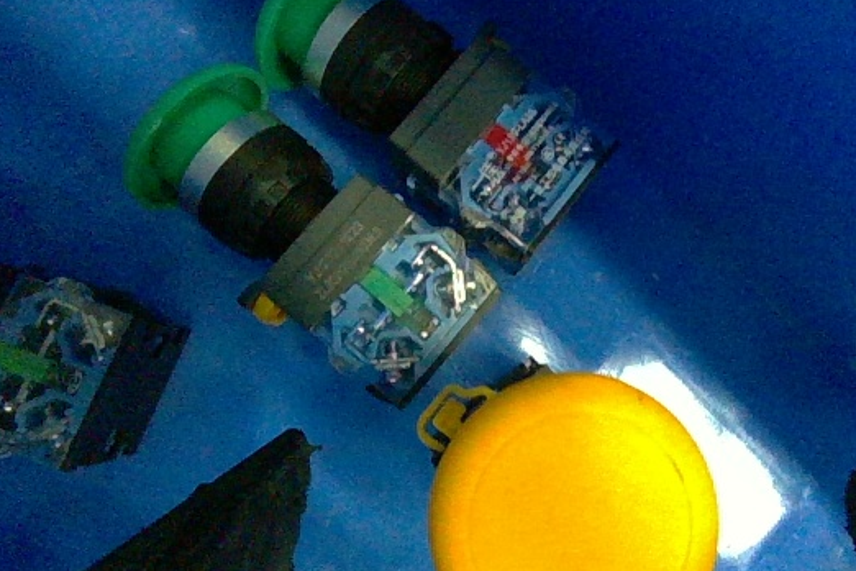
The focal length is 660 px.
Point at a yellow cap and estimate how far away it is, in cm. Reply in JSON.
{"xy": [573, 506], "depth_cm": 8.0}
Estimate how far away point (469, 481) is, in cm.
8.1
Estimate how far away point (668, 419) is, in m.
0.084
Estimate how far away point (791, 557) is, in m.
0.162
